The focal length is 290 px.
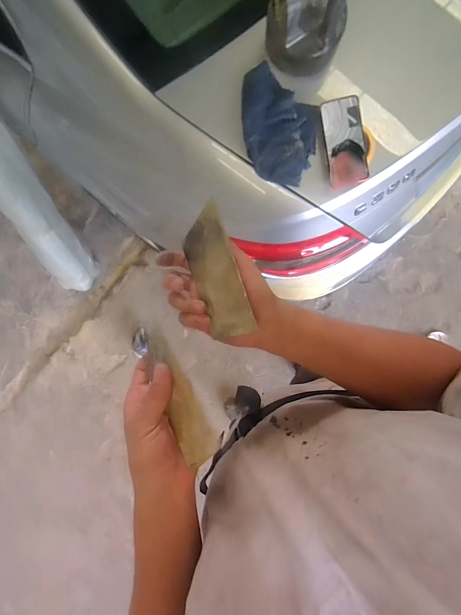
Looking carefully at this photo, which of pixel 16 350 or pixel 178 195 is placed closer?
pixel 178 195

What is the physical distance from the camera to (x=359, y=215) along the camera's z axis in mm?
654

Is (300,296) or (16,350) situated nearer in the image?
(300,296)

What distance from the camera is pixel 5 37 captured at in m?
0.817

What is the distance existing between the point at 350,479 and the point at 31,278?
6.523 feet

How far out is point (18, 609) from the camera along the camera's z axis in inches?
55.35

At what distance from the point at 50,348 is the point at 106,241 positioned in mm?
681

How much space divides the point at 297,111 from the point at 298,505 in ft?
2.092

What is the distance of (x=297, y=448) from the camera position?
0.314 meters

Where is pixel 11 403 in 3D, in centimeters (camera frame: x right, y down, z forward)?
(-121.3, 53.0, 160.2)

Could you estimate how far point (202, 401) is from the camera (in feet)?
5.005

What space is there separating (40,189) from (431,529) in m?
1.403

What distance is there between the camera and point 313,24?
50.8 cm

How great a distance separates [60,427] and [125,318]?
66.9 centimetres

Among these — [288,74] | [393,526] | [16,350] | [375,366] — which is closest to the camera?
[393,526]

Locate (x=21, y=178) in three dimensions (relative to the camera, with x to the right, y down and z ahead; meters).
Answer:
(-0.736, -0.455, 1.017)

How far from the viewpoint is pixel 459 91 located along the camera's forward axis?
1294 millimetres

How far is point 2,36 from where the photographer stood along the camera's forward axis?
2.665 ft

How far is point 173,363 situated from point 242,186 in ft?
3.492

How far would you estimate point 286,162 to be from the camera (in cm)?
57.5

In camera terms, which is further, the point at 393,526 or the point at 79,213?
the point at 79,213

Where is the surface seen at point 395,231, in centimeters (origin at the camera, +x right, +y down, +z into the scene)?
(51.7, -23.9, 91.3)

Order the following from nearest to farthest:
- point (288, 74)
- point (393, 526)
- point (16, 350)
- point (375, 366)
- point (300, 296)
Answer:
point (393, 526), point (375, 366), point (288, 74), point (300, 296), point (16, 350)
